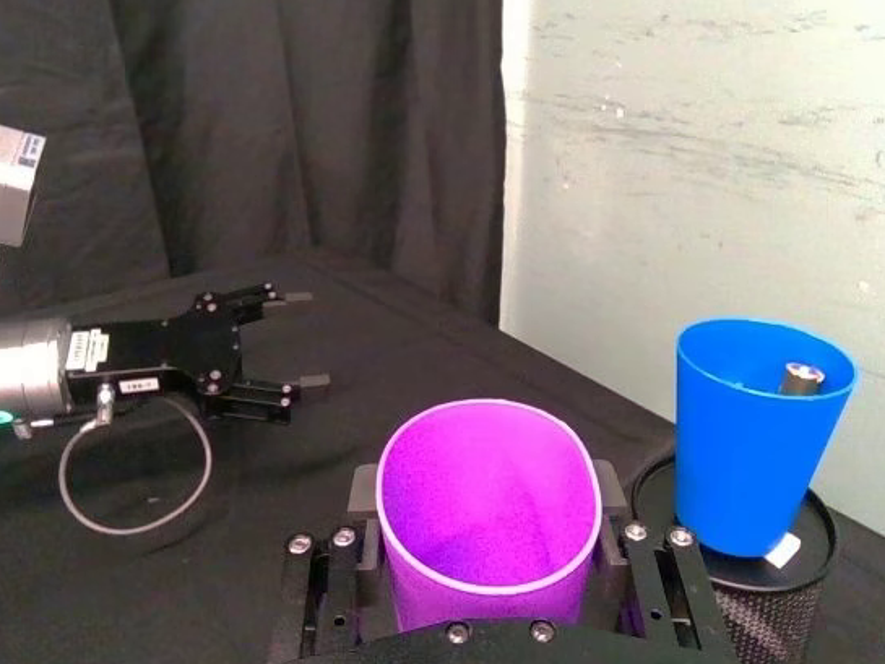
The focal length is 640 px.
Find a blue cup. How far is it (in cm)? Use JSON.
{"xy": [752, 442], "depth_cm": 22.4}
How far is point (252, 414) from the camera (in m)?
0.386
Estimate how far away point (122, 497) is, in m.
0.439
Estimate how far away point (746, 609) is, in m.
0.247
